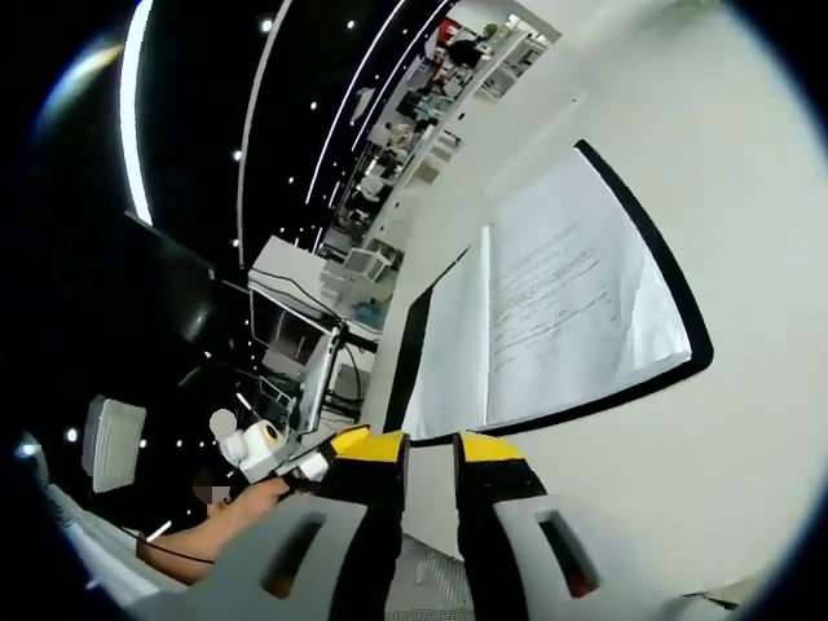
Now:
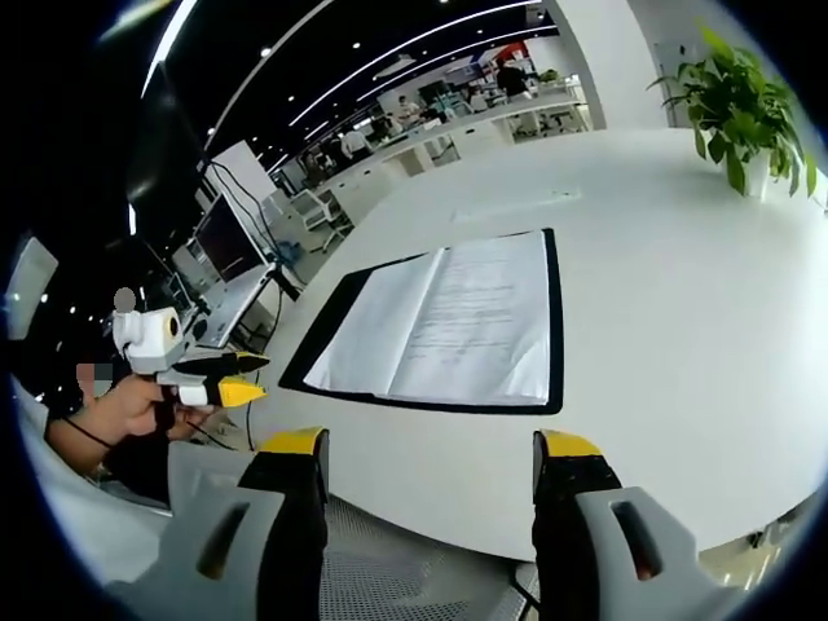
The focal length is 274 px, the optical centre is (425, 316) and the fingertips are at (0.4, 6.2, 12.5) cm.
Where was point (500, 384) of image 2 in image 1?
[621, 357]
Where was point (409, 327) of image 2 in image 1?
[485, 332]
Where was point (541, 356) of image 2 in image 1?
[657, 290]
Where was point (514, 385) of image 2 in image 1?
[641, 350]
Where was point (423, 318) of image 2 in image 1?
[497, 314]
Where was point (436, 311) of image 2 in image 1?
[507, 297]
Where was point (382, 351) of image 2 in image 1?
[467, 372]
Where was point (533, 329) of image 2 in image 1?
[629, 258]
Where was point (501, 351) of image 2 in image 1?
[604, 308]
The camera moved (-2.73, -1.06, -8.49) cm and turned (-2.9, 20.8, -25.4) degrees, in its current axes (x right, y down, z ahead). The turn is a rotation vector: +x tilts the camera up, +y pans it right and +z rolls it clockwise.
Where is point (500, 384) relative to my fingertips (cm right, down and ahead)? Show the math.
In image 1: (621, 357)
Lens distortion: too large to triangulate
Depth by eye ≈ 26.0 cm
Right of the camera ≈ 7.5 cm
Down from the camera ≈ 6.8 cm
Offset = (right, down, depth) − fingertips = (7.5, 6.8, 26.0) − (0.4, 6.2, 12.5) = (7.1, 0.6, 13.5) cm
Would closing now pinch that exact spot? no
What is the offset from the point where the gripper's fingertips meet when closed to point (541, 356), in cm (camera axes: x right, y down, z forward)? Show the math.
In image 1: (657, 290)
Lens distortion: too large to triangulate
Depth by eye ≈ 26.0 cm
Right of the camera ≈ 11.9 cm
Down from the camera ≈ 4.1 cm
Offset = (right, down, depth) − fingertips = (11.9, 4.1, 26.0) − (0.4, 6.2, 12.5) = (11.5, -2.1, 13.5) cm
Would closing now pinch that exact spot? no
